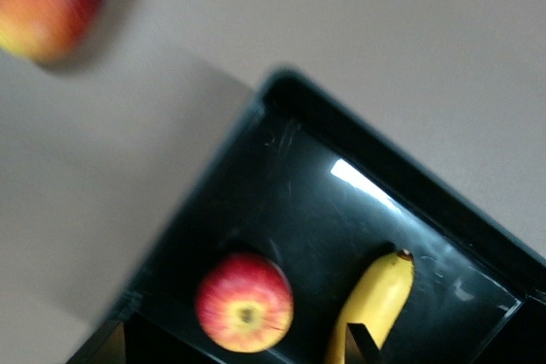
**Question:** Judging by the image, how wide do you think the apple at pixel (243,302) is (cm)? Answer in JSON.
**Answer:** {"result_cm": 7.1}

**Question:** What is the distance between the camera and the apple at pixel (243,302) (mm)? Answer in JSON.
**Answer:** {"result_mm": 267}

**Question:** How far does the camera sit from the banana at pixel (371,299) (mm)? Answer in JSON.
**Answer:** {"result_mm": 306}

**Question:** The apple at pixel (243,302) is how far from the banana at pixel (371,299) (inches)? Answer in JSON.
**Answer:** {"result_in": 4.4}

